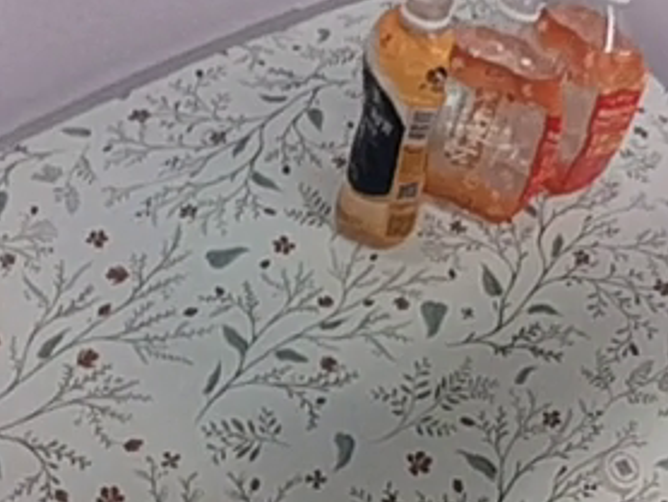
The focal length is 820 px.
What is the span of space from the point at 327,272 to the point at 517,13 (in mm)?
464

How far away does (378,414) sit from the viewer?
535 mm

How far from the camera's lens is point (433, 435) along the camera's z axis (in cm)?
52.9

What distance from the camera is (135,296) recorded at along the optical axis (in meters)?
0.58

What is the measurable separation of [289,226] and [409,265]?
0.10 meters

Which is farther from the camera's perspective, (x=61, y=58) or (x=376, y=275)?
(x=61, y=58)

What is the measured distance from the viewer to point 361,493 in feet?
1.63

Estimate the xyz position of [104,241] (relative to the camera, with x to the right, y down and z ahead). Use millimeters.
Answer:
(-174, -10, 609)

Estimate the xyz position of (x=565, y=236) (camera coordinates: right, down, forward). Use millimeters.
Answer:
(194, -14, 670)

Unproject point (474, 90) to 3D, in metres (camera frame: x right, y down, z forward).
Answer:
(0.103, -0.121, 0.598)

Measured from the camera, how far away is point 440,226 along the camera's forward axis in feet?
2.16

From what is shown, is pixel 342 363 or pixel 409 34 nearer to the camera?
pixel 409 34

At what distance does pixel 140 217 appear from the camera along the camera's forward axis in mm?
627

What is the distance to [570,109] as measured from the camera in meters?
0.62

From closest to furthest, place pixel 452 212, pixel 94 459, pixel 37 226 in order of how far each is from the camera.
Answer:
pixel 94 459
pixel 37 226
pixel 452 212

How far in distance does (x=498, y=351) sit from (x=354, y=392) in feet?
0.37

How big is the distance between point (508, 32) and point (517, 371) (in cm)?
25.6

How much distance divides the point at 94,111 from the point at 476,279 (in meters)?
0.36

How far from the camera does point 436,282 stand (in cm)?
61.8

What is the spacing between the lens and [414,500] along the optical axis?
496 mm

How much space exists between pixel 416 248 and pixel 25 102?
0.36 m

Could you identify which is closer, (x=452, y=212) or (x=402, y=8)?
(x=402, y=8)

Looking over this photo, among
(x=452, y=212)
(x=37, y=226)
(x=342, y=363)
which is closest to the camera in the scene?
(x=342, y=363)
